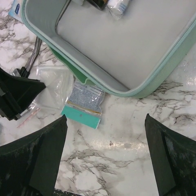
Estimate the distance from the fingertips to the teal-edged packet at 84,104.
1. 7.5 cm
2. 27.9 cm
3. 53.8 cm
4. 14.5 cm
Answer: 4
